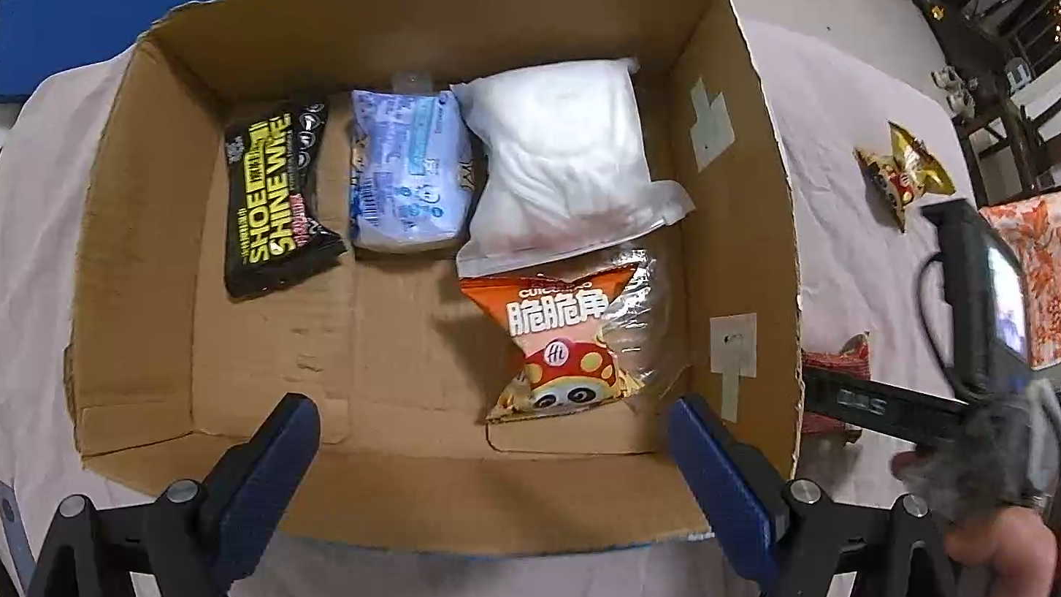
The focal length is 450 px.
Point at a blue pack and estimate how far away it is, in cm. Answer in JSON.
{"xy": [409, 174], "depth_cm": 23.7}
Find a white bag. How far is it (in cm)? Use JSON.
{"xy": [562, 153], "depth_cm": 20.6}
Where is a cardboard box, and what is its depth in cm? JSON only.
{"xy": [144, 226], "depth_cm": 20.9}
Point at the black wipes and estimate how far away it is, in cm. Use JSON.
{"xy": [280, 194], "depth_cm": 24.2}
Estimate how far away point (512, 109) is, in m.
0.21
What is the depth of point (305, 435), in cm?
10.2
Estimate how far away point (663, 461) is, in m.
0.21
